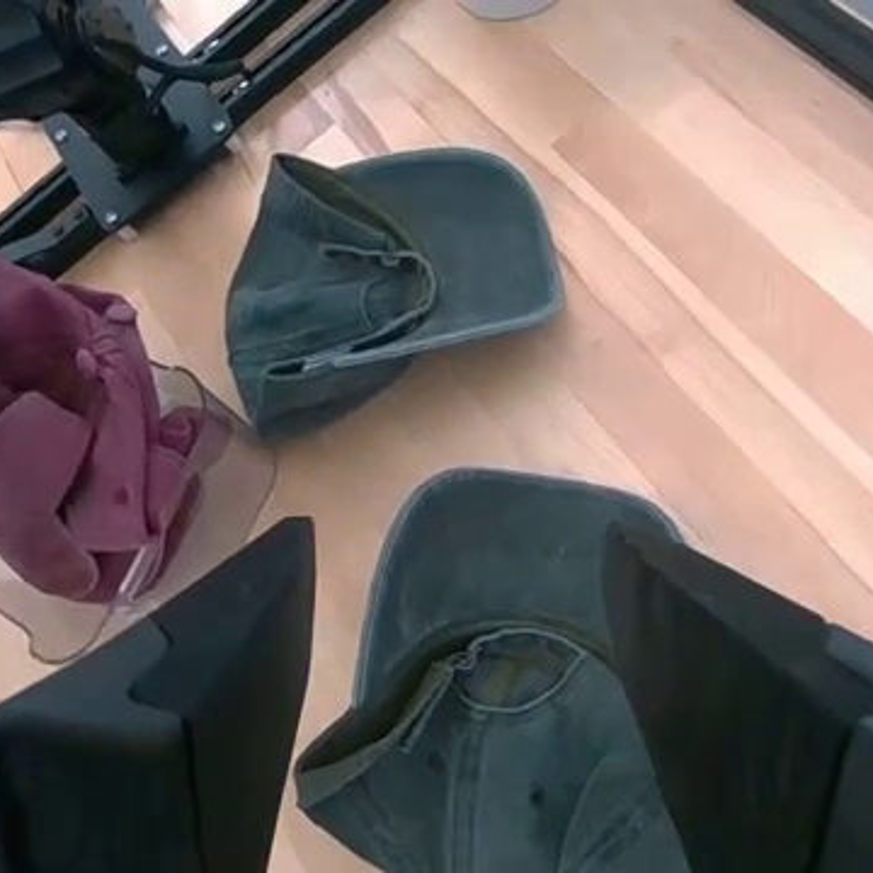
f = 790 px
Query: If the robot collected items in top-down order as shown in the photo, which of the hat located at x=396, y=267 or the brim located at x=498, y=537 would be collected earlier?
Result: the hat
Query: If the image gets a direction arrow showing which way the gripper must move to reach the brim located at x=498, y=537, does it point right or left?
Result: right
